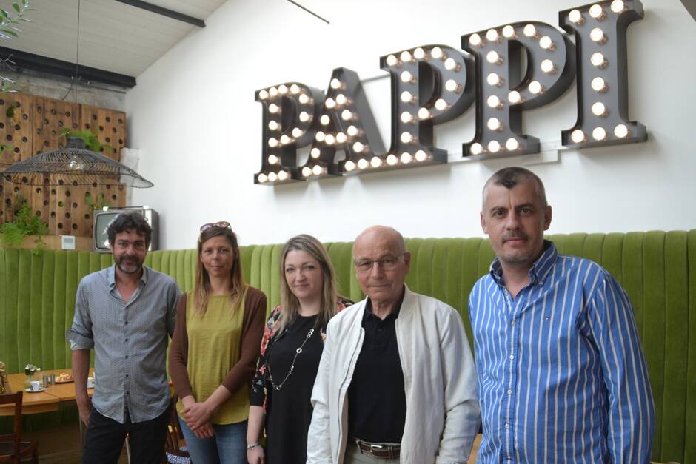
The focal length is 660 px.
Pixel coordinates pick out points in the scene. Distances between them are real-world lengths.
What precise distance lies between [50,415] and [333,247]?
3.29 meters

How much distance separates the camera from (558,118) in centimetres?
467

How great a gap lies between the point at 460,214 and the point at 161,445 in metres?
2.85

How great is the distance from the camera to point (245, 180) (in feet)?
23.3

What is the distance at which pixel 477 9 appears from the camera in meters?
5.16

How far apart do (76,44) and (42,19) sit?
563 millimetres

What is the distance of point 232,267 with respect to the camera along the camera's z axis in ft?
10.9

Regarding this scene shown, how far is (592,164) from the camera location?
4.50 m

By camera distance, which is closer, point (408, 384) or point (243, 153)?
point (408, 384)

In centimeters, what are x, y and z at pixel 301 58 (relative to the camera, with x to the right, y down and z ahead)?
(-46, -173, 659)

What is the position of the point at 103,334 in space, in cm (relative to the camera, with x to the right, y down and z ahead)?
(-129, 54, 351)

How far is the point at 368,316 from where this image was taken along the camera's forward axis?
2439 mm

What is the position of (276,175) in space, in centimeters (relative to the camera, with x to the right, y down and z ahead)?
(-69, -55, 642)

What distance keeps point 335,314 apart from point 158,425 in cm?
129

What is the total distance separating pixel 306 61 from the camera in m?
6.53

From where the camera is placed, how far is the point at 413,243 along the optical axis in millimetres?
5129

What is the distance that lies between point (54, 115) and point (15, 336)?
2665mm

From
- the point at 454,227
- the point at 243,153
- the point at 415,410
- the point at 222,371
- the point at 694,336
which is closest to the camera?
the point at 415,410

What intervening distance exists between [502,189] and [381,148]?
3908 mm

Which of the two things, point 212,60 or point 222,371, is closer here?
point 222,371

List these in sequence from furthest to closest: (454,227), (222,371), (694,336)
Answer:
(454,227)
(694,336)
(222,371)

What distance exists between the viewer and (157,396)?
3434 millimetres

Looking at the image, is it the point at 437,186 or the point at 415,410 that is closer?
the point at 415,410
